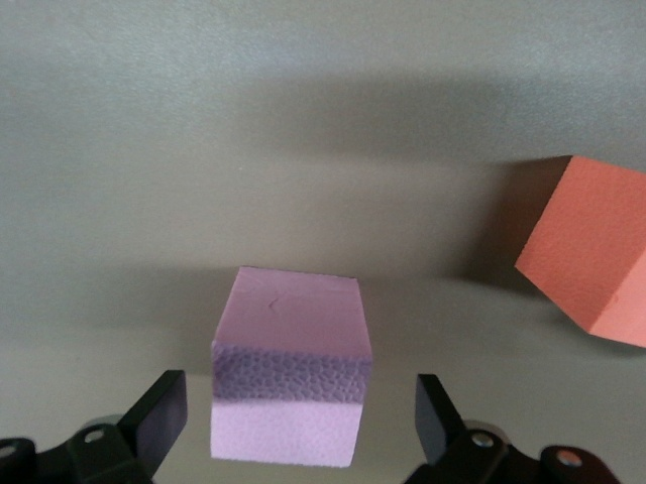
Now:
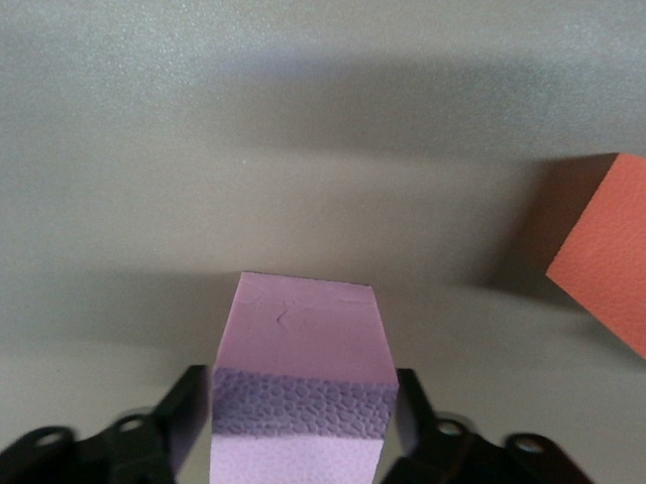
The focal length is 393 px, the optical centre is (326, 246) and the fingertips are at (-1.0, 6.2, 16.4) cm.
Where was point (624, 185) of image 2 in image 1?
[576, 183]
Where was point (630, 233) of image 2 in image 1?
[580, 226]
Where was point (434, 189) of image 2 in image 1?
[409, 189]
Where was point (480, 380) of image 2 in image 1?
[461, 366]
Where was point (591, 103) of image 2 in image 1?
[544, 112]
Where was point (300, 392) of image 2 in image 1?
[287, 364]
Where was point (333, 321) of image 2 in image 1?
[319, 307]
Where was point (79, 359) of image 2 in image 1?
[96, 347]
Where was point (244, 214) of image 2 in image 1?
[242, 214]
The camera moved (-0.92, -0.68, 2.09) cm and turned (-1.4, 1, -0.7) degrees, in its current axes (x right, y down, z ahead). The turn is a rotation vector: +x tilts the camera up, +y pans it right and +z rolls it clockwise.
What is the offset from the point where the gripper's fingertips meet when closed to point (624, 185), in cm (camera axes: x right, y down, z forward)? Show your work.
Match in image 1: (576, 183)
Lens distortion: small
Corrected for the turn = (576, 183) rotated by (1.4, -1, 0.7) degrees = (568, 177)
Disparity in x = 568 - 624 = -56 px
Pixels from centre = 568 - 326 = 242 px
Depth = (focal length * move right - pixels from centre * move ahead) / disparity = (393 * (-0.92) - 242 * 2.09) / (-56) = (-361.56 - 505.78) / (-56) = -867.34 / (-56) = 15.5 cm
Right of the camera ~ 11.9 cm
Down from the camera ~ -2.5 cm
From the fingertips = (right, down, depth) - fingertips = (11.9, -2.5, 15.5) - (-1.0, 6.2, 16.4) = (12.9, -8.7, -0.9) cm
Between the fingers? no
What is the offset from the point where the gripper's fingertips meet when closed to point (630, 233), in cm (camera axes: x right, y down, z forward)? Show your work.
Match in image 1: (580, 226)
Lens distortion: small
Corrected for the turn = (580, 226) rotated by (1.4, -1, 0.7) degrees = (571, 220)
Disparity in x = 571 - 630 = -59 px
Pixels from centre = 571 - 326 = 245 px
Depth = (focal length * move right - pixels from centre * move ahead) / disparity = (393 * (-0.92) - 245 * 2.09) / (-59) = (-361.56 - 512.05) / (-59) = -873.61 / (-59) = 14.8 cm
Right of the camera ~ 11.6 cm
Down from the camera ~ -0.5 cm
From the fingertips = (right, down, depth) - fingertips = (11.6, -0.5, 14.8) - (-1.0, 6.2, 16.4) = (12.6, -6.7, -1.6) cm
Between the fingers? no
